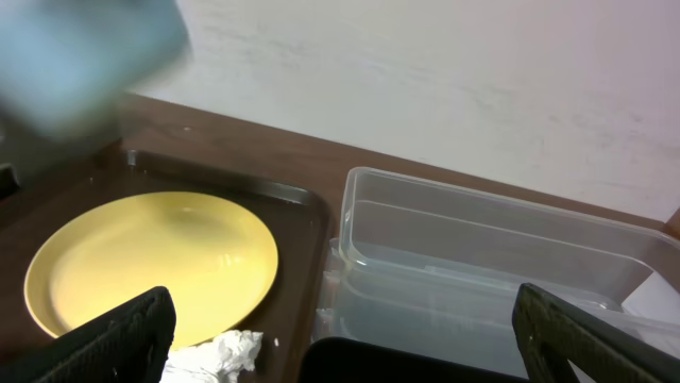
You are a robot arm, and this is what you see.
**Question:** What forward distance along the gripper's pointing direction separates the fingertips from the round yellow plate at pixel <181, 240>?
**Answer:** Roughly 20.2 cm.

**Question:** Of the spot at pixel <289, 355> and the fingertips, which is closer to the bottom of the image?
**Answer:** The spot at pixel <289, 355> is closer to the bottom edge than the fingertips.

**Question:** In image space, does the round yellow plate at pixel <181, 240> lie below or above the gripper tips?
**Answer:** The round yellow plate at pixel <181, 240> appears above the gripper tips in the image.

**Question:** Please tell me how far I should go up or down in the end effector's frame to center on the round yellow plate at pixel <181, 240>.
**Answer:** The TCP, moving up or down in the gripper's own frame to center on the round yellow plate at pixel <181, 240>, needs to go 10.7 cm down.

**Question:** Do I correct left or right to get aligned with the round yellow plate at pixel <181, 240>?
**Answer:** It's left for the round yellow plate at pixel <181, 240>.

